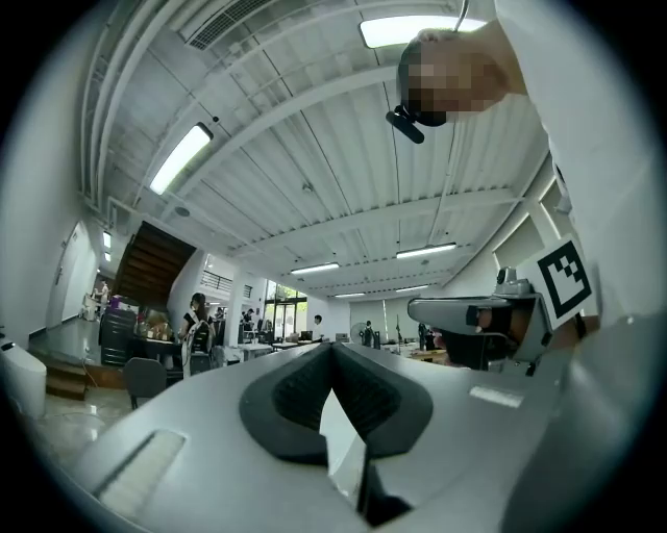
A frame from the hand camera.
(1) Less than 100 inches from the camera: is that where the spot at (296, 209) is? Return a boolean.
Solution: true
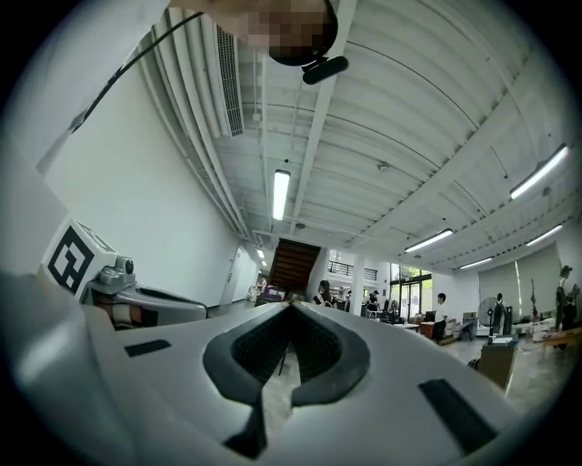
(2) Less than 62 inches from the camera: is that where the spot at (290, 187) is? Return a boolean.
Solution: false
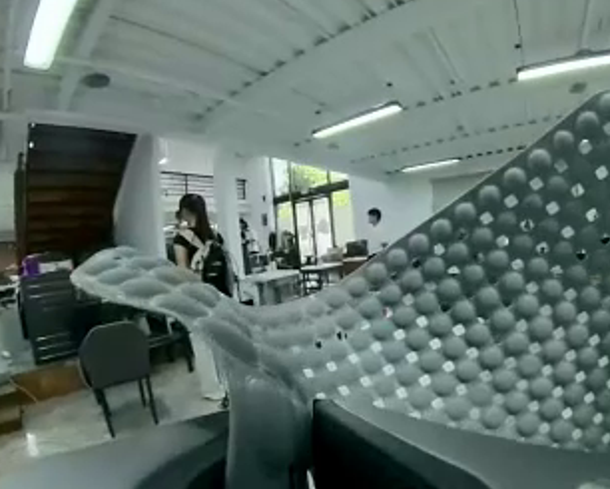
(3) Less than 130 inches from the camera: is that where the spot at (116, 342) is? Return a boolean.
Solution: true
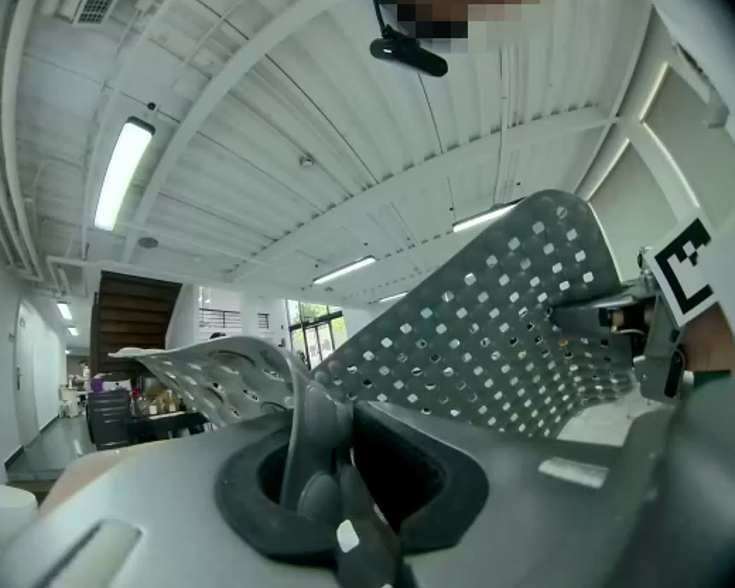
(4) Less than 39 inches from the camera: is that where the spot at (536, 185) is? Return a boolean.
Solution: false
